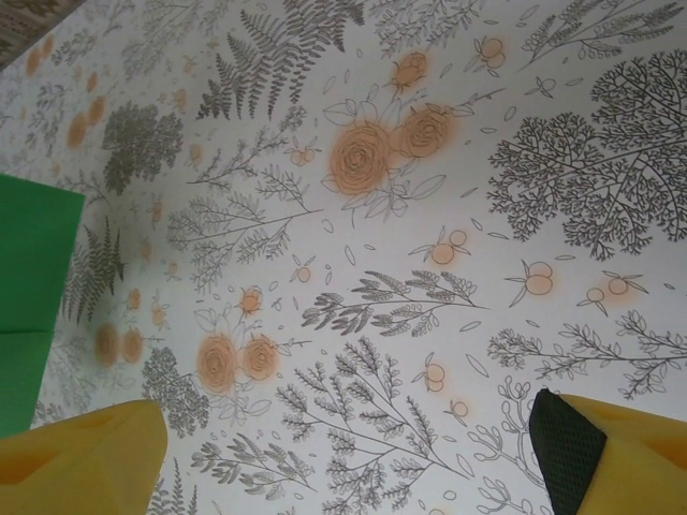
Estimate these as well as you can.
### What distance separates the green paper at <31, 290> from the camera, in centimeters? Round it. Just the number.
29

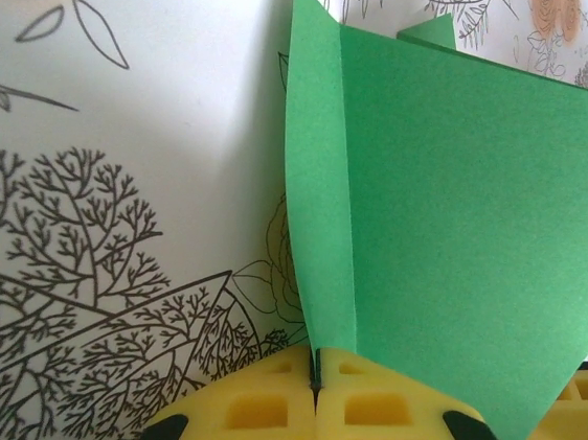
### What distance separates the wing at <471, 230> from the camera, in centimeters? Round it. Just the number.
10

